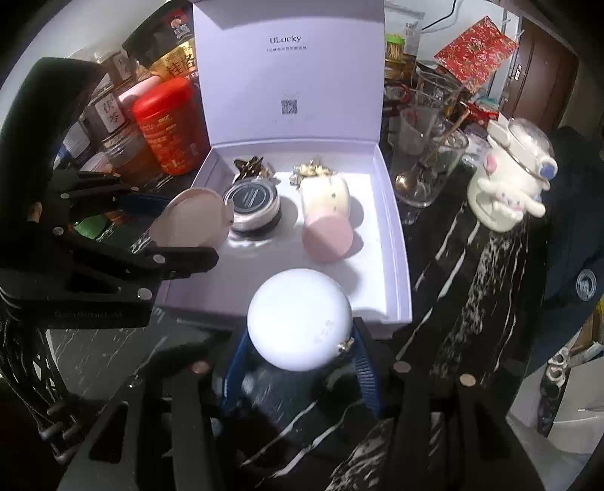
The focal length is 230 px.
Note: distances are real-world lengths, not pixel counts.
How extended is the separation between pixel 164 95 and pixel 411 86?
0.501 meters

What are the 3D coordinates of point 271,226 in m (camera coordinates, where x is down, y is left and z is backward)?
(-0.038, 0.030, -0.249)

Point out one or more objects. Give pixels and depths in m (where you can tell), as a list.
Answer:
- cartoon-dog mug [510,181]
- spoon [406,182]: 0.253 m
- pink compact [189,217]: 0.151 m
- dark jacket [574,246]
- round white case [300,319]: 0.099 m

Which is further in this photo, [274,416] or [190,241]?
[274,416]

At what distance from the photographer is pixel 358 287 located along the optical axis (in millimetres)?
227

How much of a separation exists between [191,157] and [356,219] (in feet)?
0.892

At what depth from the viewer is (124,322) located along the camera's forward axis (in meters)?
0.075

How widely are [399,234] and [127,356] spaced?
0.328 metres

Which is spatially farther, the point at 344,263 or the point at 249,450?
the point at 344,263

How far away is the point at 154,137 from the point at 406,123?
1.104 feet

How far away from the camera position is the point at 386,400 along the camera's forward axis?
0.064 metres

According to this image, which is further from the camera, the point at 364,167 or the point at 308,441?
the point at 364,167

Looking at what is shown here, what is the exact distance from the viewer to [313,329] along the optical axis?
96mm

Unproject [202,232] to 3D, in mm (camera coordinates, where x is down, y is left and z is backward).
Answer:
(-19, 66, -149)

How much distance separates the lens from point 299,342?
0.094 meters

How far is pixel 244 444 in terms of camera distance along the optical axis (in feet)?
0.534

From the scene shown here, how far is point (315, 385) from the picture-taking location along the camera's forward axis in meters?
0.189

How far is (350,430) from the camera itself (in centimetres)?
16.5
